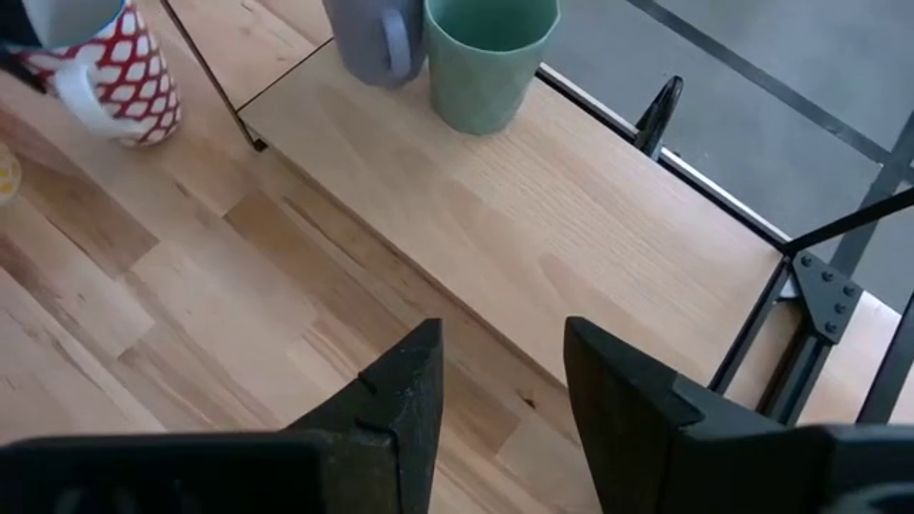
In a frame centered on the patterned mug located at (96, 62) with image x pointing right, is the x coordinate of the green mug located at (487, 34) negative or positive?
positive
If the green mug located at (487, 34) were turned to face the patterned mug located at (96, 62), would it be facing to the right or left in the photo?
left
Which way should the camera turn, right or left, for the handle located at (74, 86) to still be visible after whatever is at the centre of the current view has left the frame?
left
